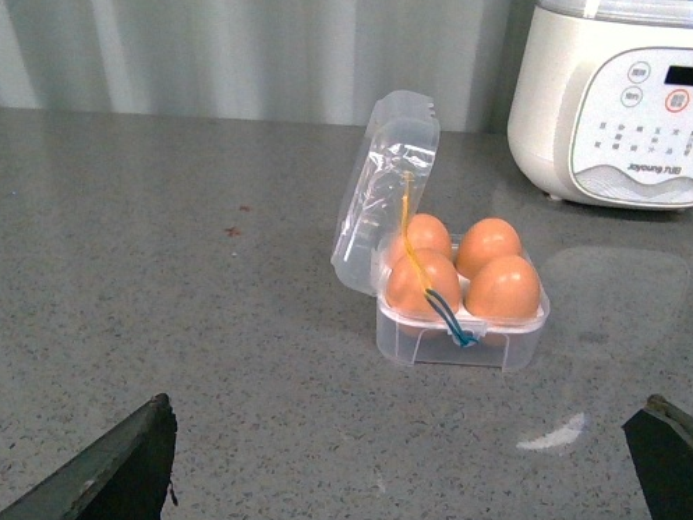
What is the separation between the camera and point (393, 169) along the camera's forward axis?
0.290 metres

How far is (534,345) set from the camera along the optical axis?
1.041ft

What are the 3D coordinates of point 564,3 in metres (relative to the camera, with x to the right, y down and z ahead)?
(0.192, -0.225, 0.501)

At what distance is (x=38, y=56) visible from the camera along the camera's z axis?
2.378 feet

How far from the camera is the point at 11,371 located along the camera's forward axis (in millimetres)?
300

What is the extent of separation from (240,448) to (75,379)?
0.106 meters

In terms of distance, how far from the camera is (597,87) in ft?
1.520

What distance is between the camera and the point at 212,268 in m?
0.410

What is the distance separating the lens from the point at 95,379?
0.297 metres

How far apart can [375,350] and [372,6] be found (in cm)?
51.6

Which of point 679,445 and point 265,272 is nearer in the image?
point 679,445

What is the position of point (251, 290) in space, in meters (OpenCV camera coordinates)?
(-0.065, 0.022, 0.384)

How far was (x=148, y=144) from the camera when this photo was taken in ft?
2.211

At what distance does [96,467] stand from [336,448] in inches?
7.78

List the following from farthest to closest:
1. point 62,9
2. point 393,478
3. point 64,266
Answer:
point 62,9, point 64,266, point 393,478

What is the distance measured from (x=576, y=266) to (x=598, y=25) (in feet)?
0.644

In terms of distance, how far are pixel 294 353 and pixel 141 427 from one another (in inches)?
9.47

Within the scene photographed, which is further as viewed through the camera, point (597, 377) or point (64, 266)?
point (64, 266)

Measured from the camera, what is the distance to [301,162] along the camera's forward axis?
63.7 centimetres

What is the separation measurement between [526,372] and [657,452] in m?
0.238

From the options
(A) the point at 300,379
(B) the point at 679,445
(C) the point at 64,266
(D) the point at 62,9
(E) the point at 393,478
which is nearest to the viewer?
(B) the point at 679,445

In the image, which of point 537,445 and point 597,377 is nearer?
point 537,445

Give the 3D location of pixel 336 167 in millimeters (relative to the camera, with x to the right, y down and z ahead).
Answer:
(-11, -101, 626)
